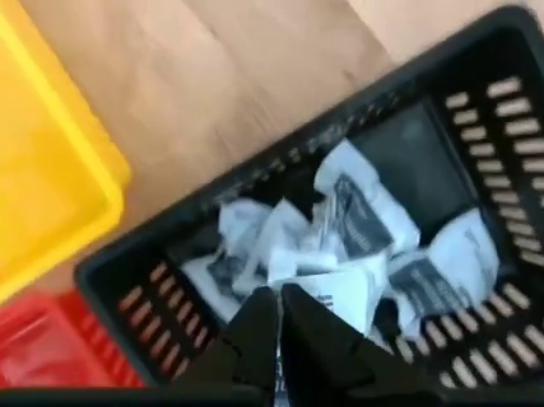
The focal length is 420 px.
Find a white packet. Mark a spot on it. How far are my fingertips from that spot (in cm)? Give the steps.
Where the fingertips would meet: at (274, 304), depth ≈ 10.9 cm
White packet: at (445, 274), depth ≈ 15.6 cm
Ahead = object depth − fingertip depth = 15.6 − 10.9 = 4.7 cm
Right of the fingertips ≈ 6.9 cm
Down from the fingertips ≈ -0.3 cm
Distance = √(ahead² + right² + down²) = √(4.7² + 6.9² + (-0.3)²) = 8.4 cm
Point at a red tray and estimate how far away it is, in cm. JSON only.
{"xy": [41, 344], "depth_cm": 19.6}
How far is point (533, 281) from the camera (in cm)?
15.3
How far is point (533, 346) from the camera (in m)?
0.135
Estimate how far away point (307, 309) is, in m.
0.088
